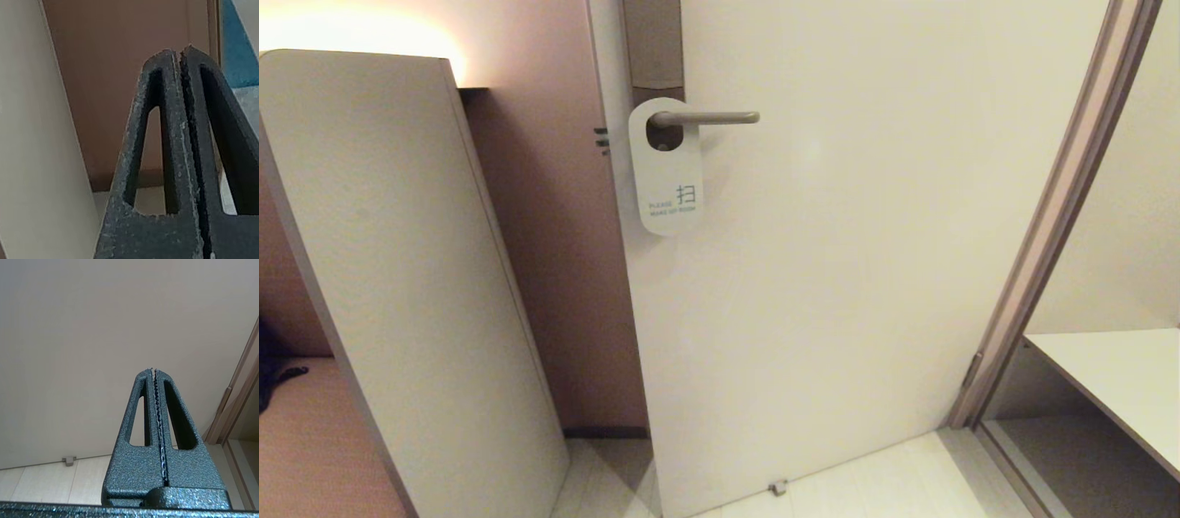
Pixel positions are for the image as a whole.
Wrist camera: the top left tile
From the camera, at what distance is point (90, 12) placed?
0.88 meters

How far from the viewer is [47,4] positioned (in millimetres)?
866

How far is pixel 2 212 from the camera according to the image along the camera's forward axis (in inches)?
20.01

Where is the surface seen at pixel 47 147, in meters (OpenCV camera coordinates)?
(-0.119, 0.024, 0.716)

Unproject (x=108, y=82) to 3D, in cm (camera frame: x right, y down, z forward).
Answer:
(-4.4, -9.6, 99.1)

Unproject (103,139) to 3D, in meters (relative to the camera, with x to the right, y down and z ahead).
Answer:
(-0.057, 0.020, 1.082)

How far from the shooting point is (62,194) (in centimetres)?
78.1

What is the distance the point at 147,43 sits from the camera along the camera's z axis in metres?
0.93

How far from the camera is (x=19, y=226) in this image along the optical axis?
1.827 feet

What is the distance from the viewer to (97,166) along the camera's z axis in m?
1.13

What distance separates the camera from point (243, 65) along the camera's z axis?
147.6 centimetres

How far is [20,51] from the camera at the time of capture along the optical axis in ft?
2.06
